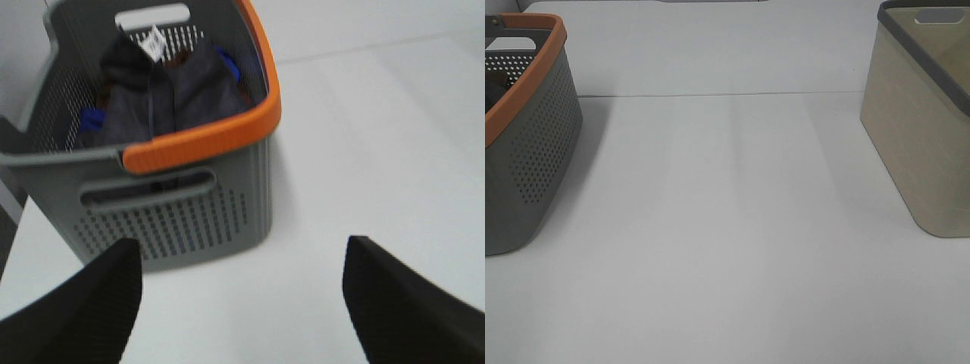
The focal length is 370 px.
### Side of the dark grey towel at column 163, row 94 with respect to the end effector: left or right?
left

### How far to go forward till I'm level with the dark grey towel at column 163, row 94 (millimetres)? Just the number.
419

